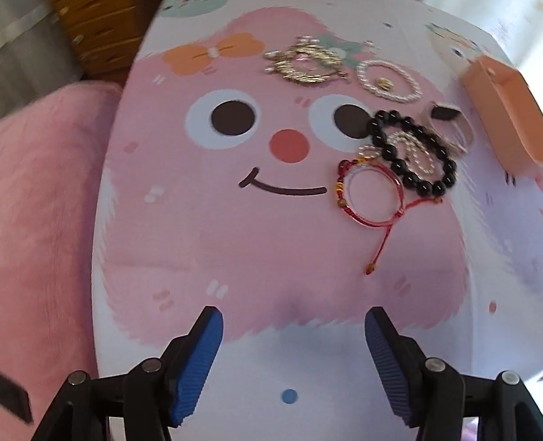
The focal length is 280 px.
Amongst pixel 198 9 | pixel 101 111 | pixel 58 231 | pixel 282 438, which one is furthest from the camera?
pixel 101 111

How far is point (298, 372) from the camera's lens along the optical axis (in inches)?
7.20

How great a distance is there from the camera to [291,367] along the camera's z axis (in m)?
0.184

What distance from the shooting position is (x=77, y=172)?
0.394 m

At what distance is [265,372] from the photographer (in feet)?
0.597

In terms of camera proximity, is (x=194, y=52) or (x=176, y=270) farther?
(x=194, y=52)

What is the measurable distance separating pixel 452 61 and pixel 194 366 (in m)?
0.472

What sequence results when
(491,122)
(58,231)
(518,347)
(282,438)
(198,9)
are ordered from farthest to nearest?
(58,231) → (198,9) → (491,122) → (518,347) → (282,438)

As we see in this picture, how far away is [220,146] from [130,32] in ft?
3.411

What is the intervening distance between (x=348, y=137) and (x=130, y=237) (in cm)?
20.9

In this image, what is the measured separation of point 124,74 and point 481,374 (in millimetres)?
1446

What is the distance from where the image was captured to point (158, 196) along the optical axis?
21.5 centimetres

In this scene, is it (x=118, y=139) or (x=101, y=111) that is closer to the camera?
(x=118, y=139)

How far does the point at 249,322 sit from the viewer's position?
0.192m

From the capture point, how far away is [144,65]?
25.7 cm

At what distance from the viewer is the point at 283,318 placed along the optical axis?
194 millimetres

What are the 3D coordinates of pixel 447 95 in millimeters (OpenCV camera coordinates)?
(221, -165, 273)

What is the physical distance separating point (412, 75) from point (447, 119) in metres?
0.073

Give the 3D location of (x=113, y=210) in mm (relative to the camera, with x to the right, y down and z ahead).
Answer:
(-138, -10, 210)

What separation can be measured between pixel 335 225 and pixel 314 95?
134mm

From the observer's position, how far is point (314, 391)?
17.9 cm

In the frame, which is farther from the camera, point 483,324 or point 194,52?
point 194,52

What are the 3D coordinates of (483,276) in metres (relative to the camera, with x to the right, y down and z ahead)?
(0.209, 0.054, 0.209)
